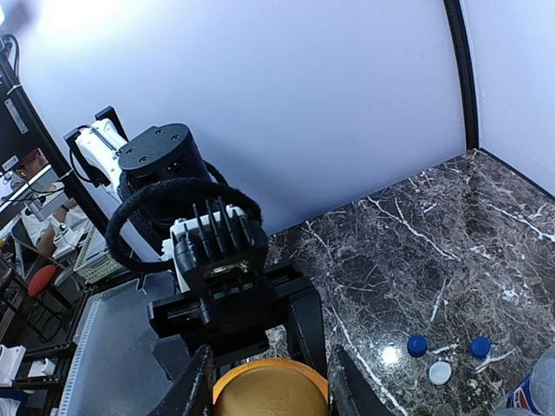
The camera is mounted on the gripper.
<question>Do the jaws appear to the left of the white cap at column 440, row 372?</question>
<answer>yes</answer>
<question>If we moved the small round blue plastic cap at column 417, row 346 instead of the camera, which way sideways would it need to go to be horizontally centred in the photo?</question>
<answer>left</answer>
